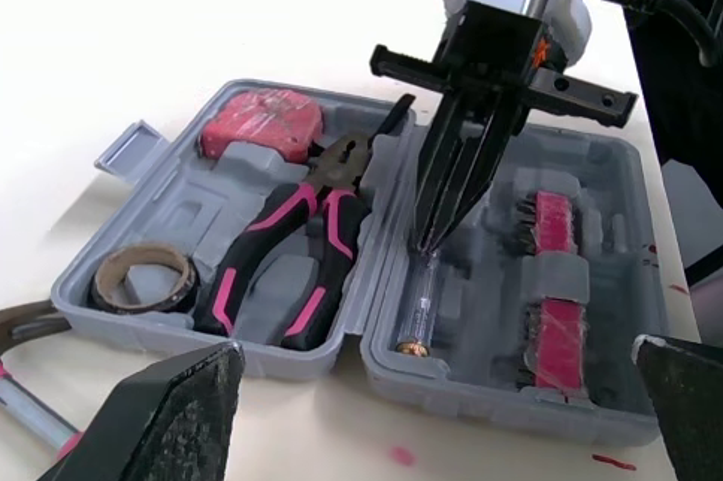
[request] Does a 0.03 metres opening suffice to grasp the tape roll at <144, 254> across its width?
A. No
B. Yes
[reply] A
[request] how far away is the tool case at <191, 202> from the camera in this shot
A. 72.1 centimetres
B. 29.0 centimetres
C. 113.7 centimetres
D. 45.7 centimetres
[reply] B
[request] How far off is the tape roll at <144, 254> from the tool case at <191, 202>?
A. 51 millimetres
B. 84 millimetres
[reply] A
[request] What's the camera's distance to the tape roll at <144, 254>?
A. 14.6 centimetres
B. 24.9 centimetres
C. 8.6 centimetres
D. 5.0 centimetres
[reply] B
